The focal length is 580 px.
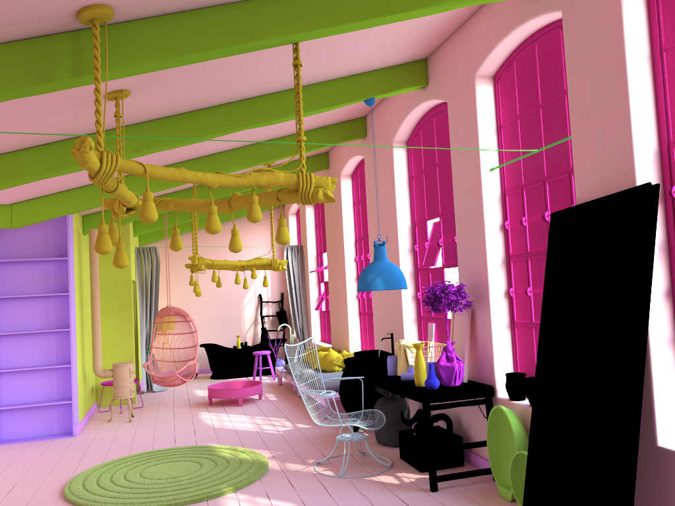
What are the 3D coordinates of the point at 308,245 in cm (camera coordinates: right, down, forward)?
(-60, -29, 1193)

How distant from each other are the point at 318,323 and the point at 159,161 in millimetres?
5714

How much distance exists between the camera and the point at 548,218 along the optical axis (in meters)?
4.65

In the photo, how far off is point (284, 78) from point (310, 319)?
23.2ft

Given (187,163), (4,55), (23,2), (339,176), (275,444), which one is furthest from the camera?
(339,176)

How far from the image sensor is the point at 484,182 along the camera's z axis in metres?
5.24

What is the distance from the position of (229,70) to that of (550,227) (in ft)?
9.19

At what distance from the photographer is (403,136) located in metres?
7.20

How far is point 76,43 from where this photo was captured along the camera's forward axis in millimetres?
3343

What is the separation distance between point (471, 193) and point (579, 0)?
6.23 ft

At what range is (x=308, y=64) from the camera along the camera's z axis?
205 inches

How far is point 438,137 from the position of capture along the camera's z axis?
21.4 feet

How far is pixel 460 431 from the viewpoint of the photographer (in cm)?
579

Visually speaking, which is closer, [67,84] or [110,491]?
[67,84]

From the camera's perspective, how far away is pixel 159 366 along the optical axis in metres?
13.1

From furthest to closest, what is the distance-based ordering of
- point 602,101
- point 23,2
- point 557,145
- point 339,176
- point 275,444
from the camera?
1. point 339,176
2. point 275,444
3. point 557,145
4. point 602,101
5. point 23,2

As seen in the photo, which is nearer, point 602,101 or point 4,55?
point 4,55

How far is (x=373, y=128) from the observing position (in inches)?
310

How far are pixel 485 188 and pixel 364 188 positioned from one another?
388cm

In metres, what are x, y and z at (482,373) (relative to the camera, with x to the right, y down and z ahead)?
(1.32, 1.03, 5.33)

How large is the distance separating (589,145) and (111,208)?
3.48 metres

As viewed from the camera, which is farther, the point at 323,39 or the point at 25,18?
the point at 323,39

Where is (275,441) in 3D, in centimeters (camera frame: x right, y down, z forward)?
(-73, 212, 681)
